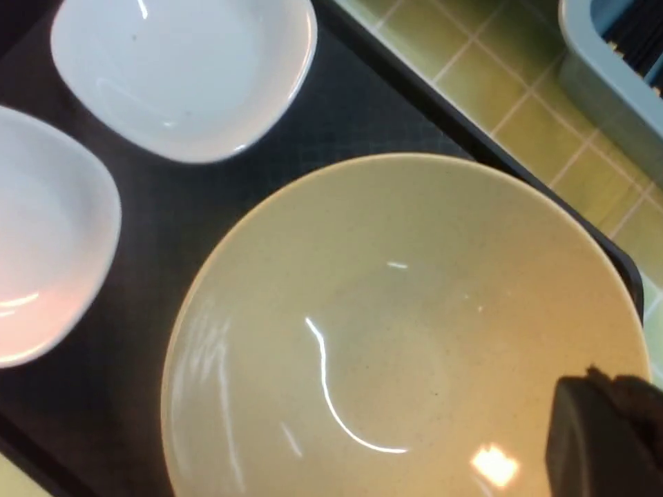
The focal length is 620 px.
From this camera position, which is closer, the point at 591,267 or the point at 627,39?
the point at 591,267

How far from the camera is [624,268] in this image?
360mm

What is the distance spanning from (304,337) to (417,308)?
0.212 ft

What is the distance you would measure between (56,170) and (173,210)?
6.2cm

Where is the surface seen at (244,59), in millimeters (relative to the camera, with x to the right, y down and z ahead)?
(-50, -109, 368)

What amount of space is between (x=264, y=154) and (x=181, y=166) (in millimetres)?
48

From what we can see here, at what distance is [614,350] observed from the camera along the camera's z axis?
0.932 ft

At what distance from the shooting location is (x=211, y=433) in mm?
309

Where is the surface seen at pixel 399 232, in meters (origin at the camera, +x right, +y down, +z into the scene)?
(0.035, -0.008, 0.318)

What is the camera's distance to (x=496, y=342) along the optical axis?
0.321 m

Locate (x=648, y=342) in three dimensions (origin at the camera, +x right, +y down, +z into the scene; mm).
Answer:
(191, 57, 368)

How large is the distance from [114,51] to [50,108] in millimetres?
48

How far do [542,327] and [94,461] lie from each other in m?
0.248

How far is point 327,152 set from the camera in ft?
1.216

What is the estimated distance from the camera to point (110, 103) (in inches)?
14.19

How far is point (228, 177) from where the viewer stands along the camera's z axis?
0.368 metres

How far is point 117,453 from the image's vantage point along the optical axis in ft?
1.145

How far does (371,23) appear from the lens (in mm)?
385

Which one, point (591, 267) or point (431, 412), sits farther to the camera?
point (431, 412)

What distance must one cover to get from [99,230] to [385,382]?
0.176 meters
